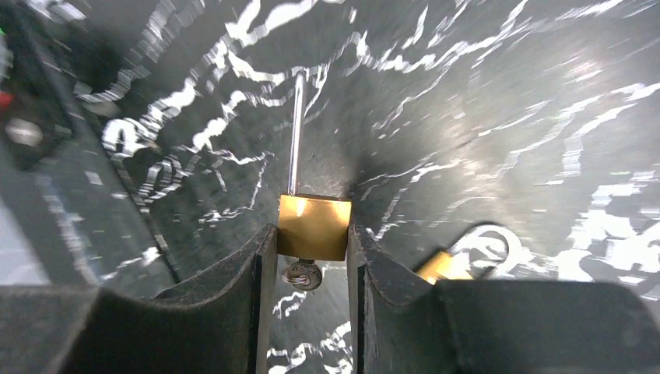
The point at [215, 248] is 0 mm above the counter.
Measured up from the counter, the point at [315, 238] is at 85 mm.
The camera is 215 mm above the counter.
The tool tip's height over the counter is 75 mm.
